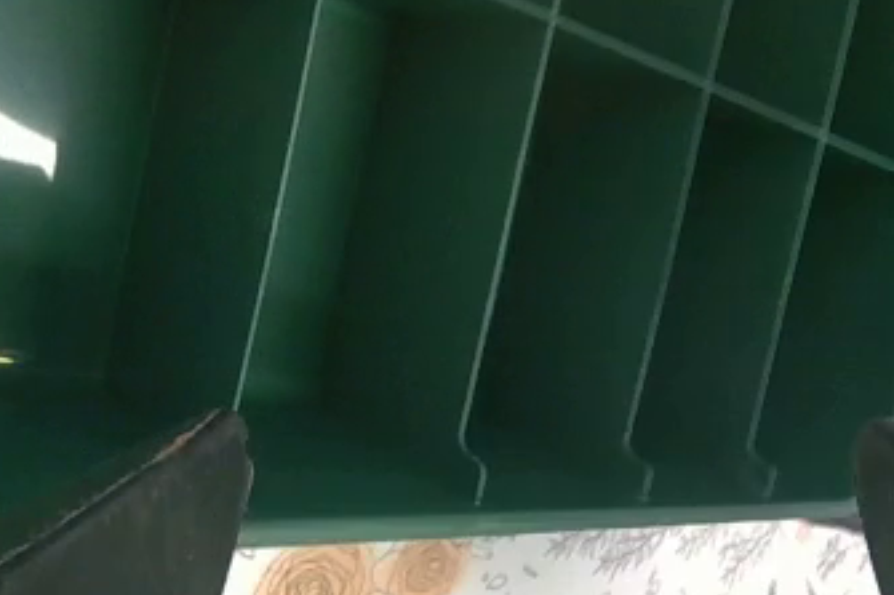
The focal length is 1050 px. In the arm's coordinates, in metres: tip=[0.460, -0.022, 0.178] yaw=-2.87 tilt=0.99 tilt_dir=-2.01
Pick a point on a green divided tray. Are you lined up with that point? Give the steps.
Green divided tray: at (433, 65)
Where the gripper would land, going straight down: (222, 334)
Gap right in the picture ≈ 0.072 m
Gap up in the picture ≈ 0.058 m
Picture right, in the arm's axes = (cos(yaw), sin(yaw)) = (cos(-2.87), sin(-2.87)) = (-0.963, -0.268)
Picture up, in the arm's axes = (-sin(yaw), cos(yaw)) = (0.268, -0.963)
Move = gap right × picture right + gap up × picture up = 0.072 × (-0.963, -0.268) + 0.058 × (0.268, -0.963) = (-0.054, -0.075) m
New position = tip + move = (0.460, -0.022) + (-0.054, -0.075) = (0.406, -0.097) m
Length of the move = √((-0.054)² + (-0.075)²) = 0.092 m
Lined up (within 0.02 m)? 0.092 ≥ 0.02, so no
